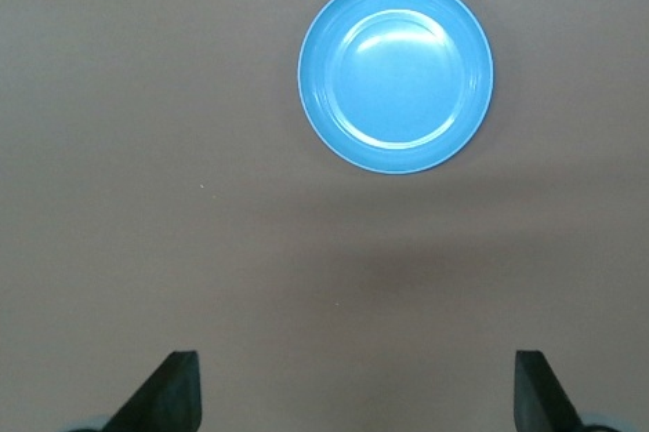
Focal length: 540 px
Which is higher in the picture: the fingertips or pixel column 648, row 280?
Pixel column 648, row 280
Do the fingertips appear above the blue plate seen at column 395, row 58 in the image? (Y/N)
N
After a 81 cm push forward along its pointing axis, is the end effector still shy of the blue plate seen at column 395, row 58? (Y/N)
N
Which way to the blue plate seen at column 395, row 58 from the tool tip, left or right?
Right
